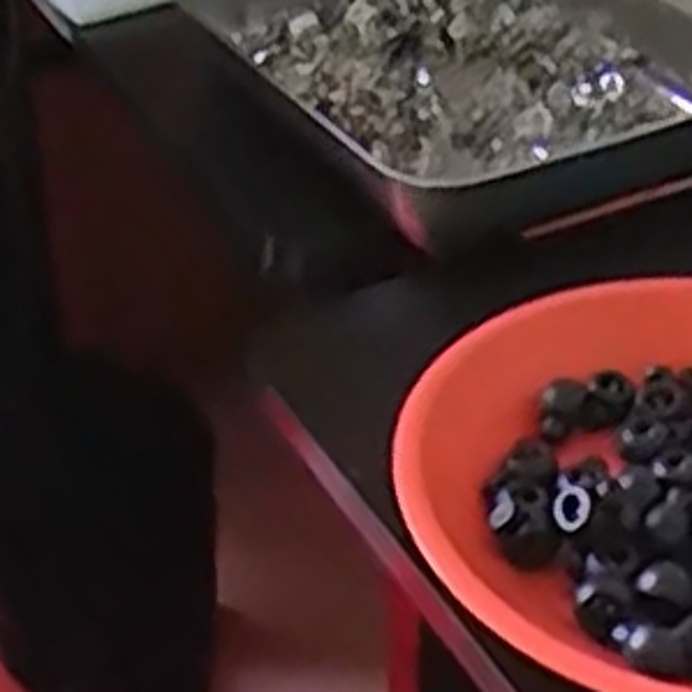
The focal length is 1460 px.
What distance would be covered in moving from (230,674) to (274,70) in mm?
720

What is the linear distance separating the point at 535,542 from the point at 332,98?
0.303 m

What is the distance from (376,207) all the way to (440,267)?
0.037 metres

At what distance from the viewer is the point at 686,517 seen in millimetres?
439

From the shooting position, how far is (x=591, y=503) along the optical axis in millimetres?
432

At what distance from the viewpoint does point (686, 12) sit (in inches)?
27.01

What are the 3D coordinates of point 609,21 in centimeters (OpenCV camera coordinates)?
(13.4, -16.4, 74.3)

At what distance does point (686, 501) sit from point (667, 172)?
213mm

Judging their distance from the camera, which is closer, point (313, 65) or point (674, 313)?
point (674, 313)

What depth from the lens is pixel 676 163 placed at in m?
0.616

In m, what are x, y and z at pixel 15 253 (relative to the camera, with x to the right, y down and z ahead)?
(-0.217, -0.061, 0.957)

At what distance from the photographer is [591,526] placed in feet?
1.425

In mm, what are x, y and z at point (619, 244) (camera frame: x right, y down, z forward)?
(120, -45, 644)

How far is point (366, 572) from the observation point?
1.289 metres

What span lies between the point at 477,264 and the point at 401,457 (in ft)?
0.554

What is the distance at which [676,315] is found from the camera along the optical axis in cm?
50.2

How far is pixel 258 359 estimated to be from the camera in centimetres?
61.7

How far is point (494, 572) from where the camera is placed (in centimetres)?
43.9

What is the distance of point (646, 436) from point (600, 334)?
0.138 feet

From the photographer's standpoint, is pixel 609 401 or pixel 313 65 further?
pixel 313 65
